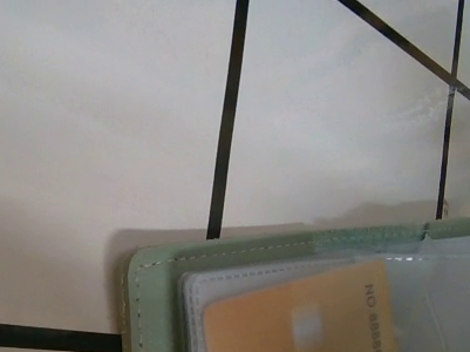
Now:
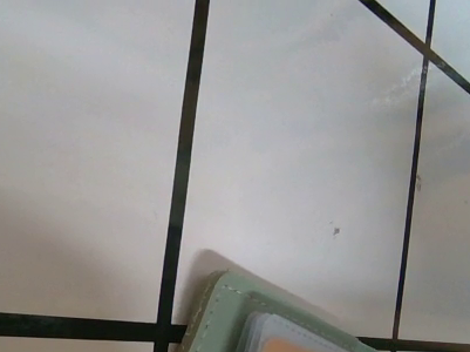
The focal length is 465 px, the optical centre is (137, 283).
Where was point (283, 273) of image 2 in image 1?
hidden
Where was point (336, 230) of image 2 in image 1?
hidden
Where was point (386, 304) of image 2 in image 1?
hidden
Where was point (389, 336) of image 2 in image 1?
out of view
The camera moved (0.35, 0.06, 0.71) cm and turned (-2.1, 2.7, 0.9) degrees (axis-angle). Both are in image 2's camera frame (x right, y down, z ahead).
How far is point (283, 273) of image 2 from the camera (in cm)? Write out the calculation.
Same point in image 1: hidden, so can't triangulate
Depth by eye: about 11.9 cm
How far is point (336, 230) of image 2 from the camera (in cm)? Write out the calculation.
Same point in image 1: hidden, so can't triangulate
Depth by eye: about 13.2 cm
